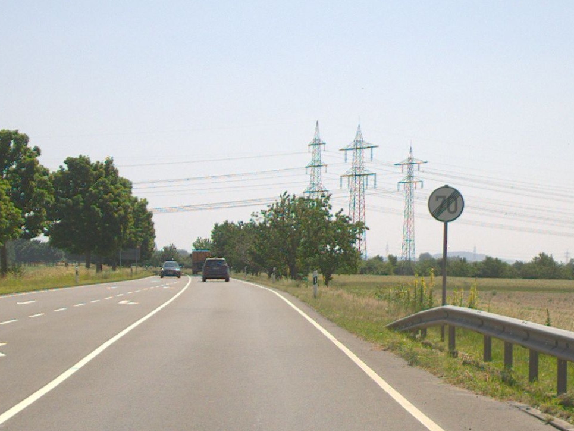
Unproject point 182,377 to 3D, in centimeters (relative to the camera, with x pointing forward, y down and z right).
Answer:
(2480, 197, -128)

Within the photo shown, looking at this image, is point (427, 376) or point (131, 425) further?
point (427, 376)

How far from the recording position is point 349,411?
64.3 ft

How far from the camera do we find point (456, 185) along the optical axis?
33.9m

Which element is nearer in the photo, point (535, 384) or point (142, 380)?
point (535, 384)

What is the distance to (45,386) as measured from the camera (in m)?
23.1

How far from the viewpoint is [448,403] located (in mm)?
20693

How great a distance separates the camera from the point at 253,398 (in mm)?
21356

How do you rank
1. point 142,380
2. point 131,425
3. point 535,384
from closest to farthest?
point 131,425 < point 535,384 < point 142,380

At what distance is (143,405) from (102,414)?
1121 mm

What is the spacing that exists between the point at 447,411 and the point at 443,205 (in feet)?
46.0

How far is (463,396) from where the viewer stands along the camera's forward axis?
2185 cm

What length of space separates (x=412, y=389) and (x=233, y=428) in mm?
5560

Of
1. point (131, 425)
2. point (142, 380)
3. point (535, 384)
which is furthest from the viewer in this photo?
point (142, 380)

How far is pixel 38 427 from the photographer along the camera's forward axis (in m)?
17.6

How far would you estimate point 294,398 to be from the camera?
70.6ft

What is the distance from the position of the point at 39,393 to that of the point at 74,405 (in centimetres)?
196

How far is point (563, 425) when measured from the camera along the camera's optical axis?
17857mm

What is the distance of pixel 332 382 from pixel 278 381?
2.12 ft

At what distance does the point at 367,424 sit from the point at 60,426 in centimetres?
270

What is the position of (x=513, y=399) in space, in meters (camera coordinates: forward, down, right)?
(21.58, 1.93, 2.39)

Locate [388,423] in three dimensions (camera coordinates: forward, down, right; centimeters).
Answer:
(1830, 186, 91)
